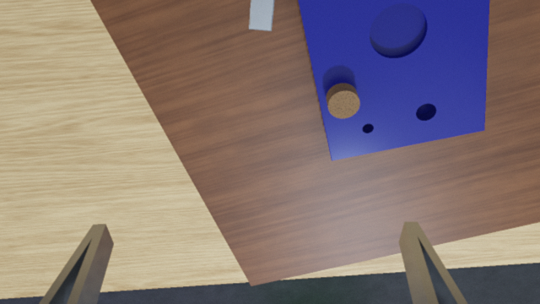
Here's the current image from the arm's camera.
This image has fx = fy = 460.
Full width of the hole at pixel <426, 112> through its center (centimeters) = 1.7
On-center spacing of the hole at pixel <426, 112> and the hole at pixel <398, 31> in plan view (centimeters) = 7.7
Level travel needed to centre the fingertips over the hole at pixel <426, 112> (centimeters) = 16.5
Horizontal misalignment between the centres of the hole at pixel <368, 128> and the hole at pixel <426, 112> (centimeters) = 4.9
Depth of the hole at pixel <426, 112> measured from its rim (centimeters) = 1.1
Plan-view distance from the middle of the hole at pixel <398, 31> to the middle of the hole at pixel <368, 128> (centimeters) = 8.6
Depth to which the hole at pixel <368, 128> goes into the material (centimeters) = 1.0
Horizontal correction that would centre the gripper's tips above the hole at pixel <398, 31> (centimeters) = 10.4
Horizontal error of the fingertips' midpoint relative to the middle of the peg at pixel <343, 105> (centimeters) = 10.1
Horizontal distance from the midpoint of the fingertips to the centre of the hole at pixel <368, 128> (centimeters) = 14.1
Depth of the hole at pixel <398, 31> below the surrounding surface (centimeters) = 0.5
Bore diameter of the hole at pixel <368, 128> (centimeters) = 1.0
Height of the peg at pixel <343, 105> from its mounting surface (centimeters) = 1.3
